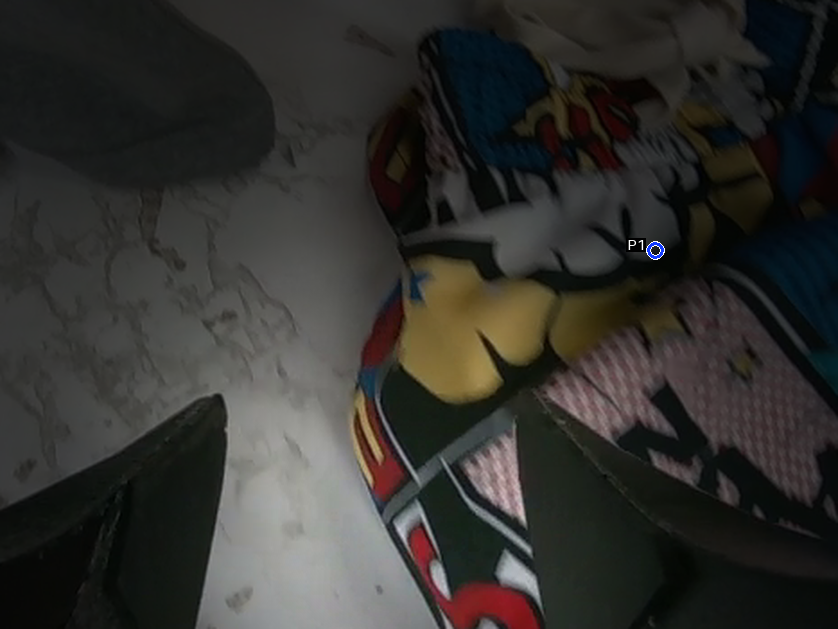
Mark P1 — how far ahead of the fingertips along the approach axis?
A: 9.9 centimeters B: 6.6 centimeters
B: 6.6 centimeters
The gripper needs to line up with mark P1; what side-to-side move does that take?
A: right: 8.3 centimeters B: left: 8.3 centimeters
A: right: 8.3 centimeters
